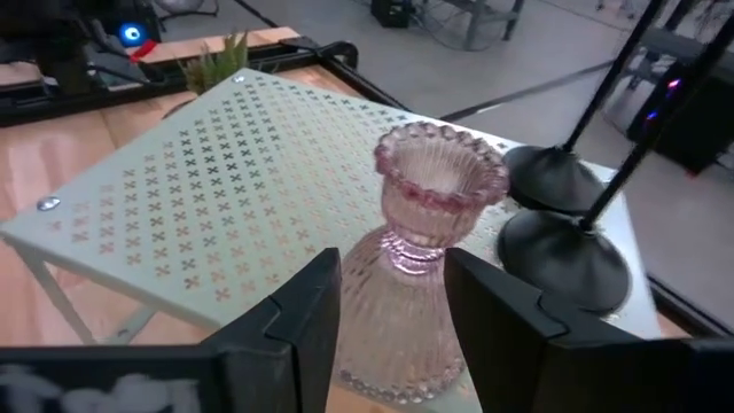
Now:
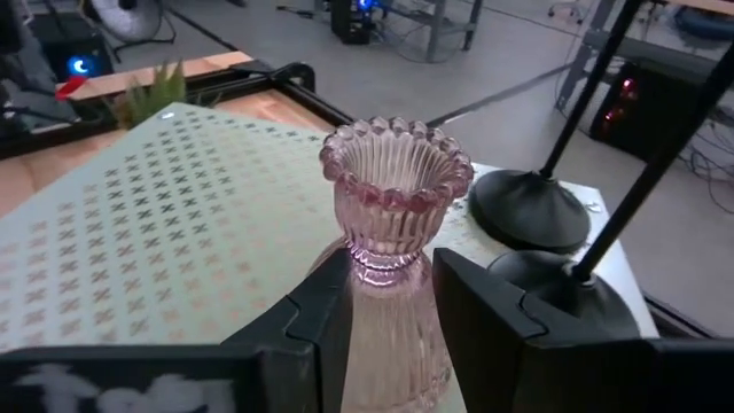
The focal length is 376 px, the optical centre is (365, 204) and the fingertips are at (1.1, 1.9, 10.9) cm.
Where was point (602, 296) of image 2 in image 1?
[603, 246]
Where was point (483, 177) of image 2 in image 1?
[512, 150]
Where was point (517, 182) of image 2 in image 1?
[541, 155]
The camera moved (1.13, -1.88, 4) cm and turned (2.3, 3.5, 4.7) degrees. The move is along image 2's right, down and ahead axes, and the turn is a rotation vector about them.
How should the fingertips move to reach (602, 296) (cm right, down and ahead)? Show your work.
Match in image 1: (603, 246)
Lens distortion: small
With the camera's turn undone = (603, 246) rotated by (-2.3, -3.5, -4.7) degrees = (576, 241)
Parallax in y = 241 - 296 = -55 px
Pixels from centre = 241 - 204 = 37 px
Depth = (focal length × move down - pixels from centre × move ahead) / parallax = (376 × (-1.88) - 37 × 4) / (-55) = (-706.88 - 148) / (-55) = -854.88 / (-55) = 15.5 cm
Right of the camera ≈ 9.9 cm
Down from the camera ≈ 3.9 cm
Offset = (right, down, depth) - fingertips = (9.9, 3.9, 15.5) - (1.1, 1.9, 10.9) = (8.8, 2.0, 4.6) cm
Between the fingers? no
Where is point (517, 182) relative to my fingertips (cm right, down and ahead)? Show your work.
Match in image 1: (541, 155)
Lens distortion: small
With the camera's turn undone = (541, 155) rotated by (-2.3, -3.5, -4.7) degrees = (509, 158)
Parallax in y = 158 - 182 = -24 px
Pixels from centre = 158 - 204 = -46 px
Depth = (focal length × move down - pixels from centre × move ahead) / parallax = (376 × (-1.88) - (-46) × 4) / (-24) = (-706.88 - (-184)) / (-24) = -522.88 / (-24) = 21.8 cm
Right of the camera = (x - centre x) × depth / focal length = (517 - 365) × 21.8 / 376 = 8.8 cm
Down from the camera = (y - centre y) × depth / focal length = (182 - 204) × 21.8 / 376 = -1.3 cm
Offset = (right, down, depth) - fingertips = (8.8, -1.3, 21.8) - (1.1, 1.9, 10.9) = (7.7, -3.2, 10.9) cm
Between the fingers? no
